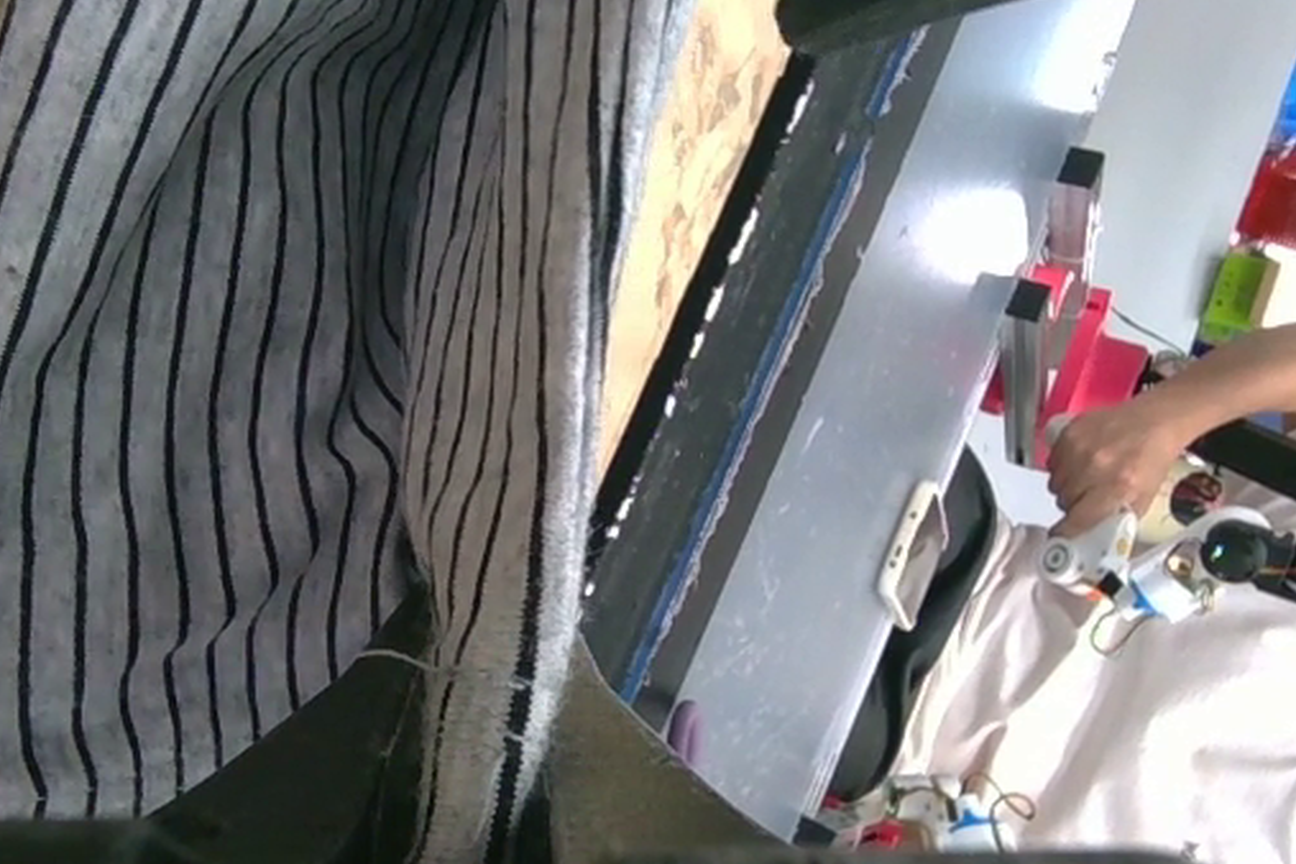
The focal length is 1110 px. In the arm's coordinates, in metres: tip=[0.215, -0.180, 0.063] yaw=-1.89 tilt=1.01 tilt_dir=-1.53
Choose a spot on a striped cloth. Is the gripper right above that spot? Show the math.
Striped cloth: at (259, 394)
Going straight down, the gripper lands at: (383, 559)
Gap right in the image ≈ -0.008 m
Gap up in the image ≈ 0.026 m
Image right, in the arm's axes = (cos(yaw), sin(yaw)) = (cos(-1.89), sin(-1.89)) = (-0.314, -0.949)
Image up, in the arm's axes = (-sin(yaw), cos(yaw)) = (0.949, -0.314)
Move = gap right × image right + gap up × image up = -0.008 × (-0.314, -0.949) + 0.026 × (0.949, -0.314) = (0.027, -0.001) m
New position = tip + move = (0.215, -0.180) + (0.027, -0.001) = (0.242, -0.181) m
Distance to move = √(0.027² + (-0.001)²) = 0.027 m
Lined up (within 0.02 m)? 0.027 ≥ 0.02, so no
